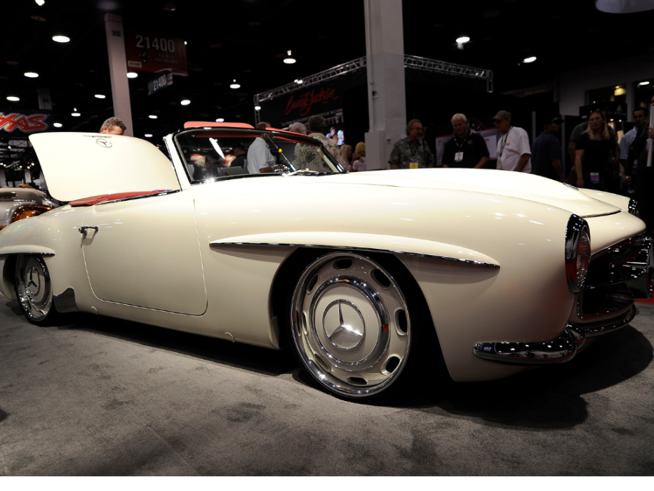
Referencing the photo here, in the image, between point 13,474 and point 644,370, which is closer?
point 13,474

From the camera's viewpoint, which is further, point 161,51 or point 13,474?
point 161,51

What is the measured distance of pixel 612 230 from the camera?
1.85m

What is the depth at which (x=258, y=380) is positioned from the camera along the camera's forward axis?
217cm

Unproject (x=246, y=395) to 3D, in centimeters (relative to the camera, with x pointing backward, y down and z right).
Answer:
(-201, 64, -34)

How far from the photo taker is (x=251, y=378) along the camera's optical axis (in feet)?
7.17

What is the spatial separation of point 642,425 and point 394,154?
14.6ft

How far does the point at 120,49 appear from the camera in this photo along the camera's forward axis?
10260 mm

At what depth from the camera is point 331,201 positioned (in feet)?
6.06

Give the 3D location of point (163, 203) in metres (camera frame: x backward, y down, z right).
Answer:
(-2.38, -0.21, -0.82)

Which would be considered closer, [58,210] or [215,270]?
[215,270]

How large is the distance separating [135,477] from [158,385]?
0.76 meters

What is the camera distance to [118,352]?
2.67 metres

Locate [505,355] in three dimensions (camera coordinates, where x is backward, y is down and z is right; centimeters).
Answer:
(-154, 36, 58)

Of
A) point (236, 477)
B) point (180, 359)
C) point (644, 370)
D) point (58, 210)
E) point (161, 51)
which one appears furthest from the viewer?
point (161, 51)

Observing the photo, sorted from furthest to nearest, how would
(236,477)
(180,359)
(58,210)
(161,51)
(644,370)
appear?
(161,51), (58,210), (180,359), (644,370), (236,477)

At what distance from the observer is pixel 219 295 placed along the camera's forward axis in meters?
2.15

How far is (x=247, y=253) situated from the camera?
2.02m

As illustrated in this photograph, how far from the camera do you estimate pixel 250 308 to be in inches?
81.2

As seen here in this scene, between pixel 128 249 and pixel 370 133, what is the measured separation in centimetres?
460

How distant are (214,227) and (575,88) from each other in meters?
17.6

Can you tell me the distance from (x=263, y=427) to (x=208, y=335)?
0.69 meters

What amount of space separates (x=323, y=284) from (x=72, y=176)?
2.26 m
